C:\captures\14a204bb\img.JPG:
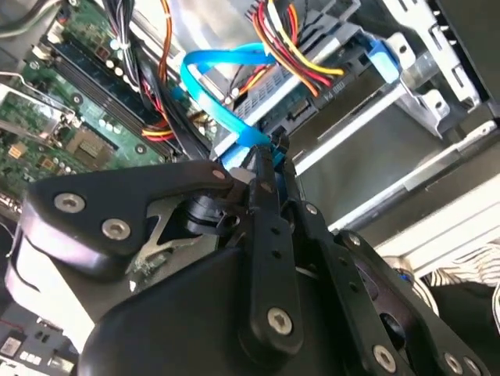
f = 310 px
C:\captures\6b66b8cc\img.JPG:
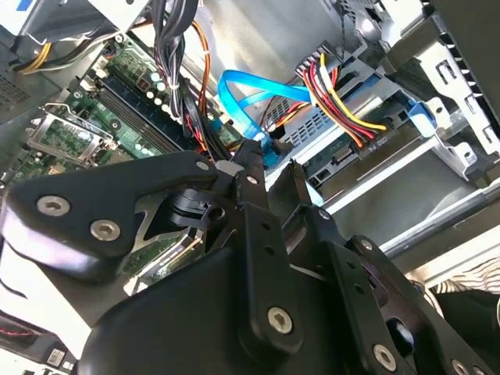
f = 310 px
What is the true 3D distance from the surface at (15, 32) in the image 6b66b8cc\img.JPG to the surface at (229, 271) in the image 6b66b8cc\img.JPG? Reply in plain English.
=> The 3D distance between the surface at (15, 32) in the image 6b66b8cc\img.JPG and the surface at (229, 271) in the image 6b66b8cc\img.JPG comes to 15.2 cm.
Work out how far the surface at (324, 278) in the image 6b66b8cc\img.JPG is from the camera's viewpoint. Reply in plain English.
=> From the look of it, the surface at (324, 278) in the image 6b66b8cc\img.JPG is 9.0 cm from the camera.
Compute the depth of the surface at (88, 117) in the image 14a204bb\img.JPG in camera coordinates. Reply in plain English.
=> The distance between the lens and the surface at (88, 117) in the image 14a204bb\img.JPG is 30.8 cm.
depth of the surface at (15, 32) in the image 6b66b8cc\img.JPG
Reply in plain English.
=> The scene depth at the surface at (15, 32) in the image 6b66b8cc\img.JPG is 14.1 cm.
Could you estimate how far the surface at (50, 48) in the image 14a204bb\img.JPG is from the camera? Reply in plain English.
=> The surface at (50, 48) in the image 14a204bb\img.JPG lies at roughly 25.9 cm from the camera.
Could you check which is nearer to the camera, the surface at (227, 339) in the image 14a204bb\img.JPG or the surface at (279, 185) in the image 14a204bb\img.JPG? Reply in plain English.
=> Comparing how far the surface at (227, 339) in the image 14a204bb\img.JPG and the surface at (279, 185) in the image 14a204bb\img.JPG are from the camera, the nearer is the surface at (227, 339) in the image 14a204bb\img.JPG.
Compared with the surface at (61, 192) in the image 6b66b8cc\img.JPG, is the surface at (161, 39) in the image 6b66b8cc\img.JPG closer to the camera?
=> Nope.
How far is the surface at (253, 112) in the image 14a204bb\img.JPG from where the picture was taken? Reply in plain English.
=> From the lens, the surface at (253, 112) in the image 14a204bb\img.JPG is about 17.2 cm away.
